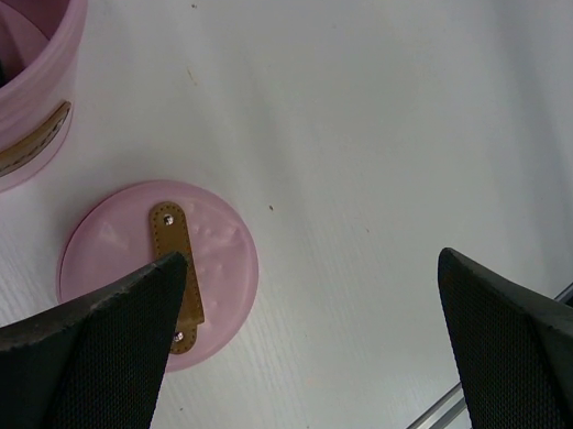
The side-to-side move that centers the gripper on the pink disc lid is one hundred two millimetres to the left.
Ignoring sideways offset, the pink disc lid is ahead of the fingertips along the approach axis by forty-four millimetres.
